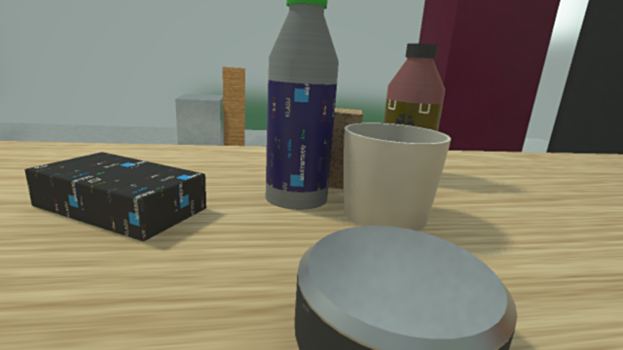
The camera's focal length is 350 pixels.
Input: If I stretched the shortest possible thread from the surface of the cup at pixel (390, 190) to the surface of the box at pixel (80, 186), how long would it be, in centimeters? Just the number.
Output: 10.4
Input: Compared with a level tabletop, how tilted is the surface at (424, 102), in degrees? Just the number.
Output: 89
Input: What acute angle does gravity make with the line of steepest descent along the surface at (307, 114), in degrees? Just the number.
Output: 0
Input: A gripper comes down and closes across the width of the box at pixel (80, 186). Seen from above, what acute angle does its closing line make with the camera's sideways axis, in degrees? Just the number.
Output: 68
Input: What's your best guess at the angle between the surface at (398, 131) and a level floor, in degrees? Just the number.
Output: 87
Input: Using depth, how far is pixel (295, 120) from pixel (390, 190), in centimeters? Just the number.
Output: 8.5
